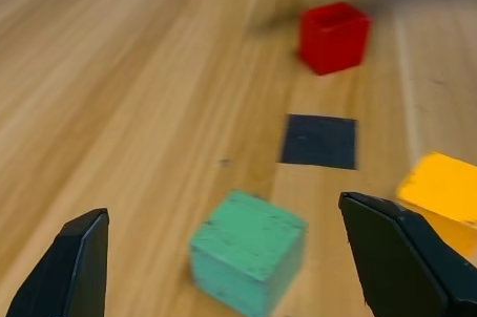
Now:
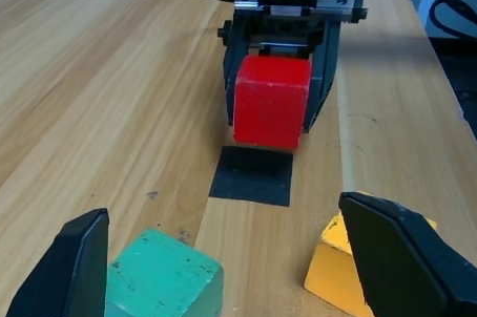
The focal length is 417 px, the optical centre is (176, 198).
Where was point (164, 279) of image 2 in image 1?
[255, 234]
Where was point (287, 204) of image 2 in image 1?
[355, 167]
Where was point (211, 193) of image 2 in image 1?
[280, 159]
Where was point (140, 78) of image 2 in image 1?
[199, 52]
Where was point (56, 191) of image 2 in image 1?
[134, 162]
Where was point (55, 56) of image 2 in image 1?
[113, 34]
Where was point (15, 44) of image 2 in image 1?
[74, 25]
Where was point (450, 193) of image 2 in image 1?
out of view
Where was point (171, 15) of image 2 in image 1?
out of view
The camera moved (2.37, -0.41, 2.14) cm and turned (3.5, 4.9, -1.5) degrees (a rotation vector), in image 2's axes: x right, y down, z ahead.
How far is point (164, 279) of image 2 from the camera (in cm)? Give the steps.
In image 1: (255, 234)
Lens distortion: small
With the camera's turn undone = (255, 234) rotated by (-3.5, -4.9, 1.5) degrees = (218, 261)
Parallax in x = 218 - 164 = 54 px
Pixels from centre = 218 - 176 = 42 px
Depth = (focal length · move right - pixels from centre · move ahead) / parallax = (417 · 2.37 - 42 · 2.14) / 54 = (988.29 - 89.88) / 54 = 898.41 / 54 = 16.6 cm
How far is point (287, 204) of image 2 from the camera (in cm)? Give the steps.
In image 1: (355, 167)
Lens distortion: small
With the camera's turn undone = (355, 167) rotated by (-3.5, -4.9, 1.5) degrees = (314, 197)
Parallax in x = 314 - 287 = 27 px
Pixels from centre = 314 - 176 = 138 px
Depth = (focal length · move right - pixels from centre · move ahead) / parallax = (417 · 2.37 - 138 · 2.14) / 27 = (988.29 - 295.32) / 27 = 692.97 / 27 = 25.7 cm
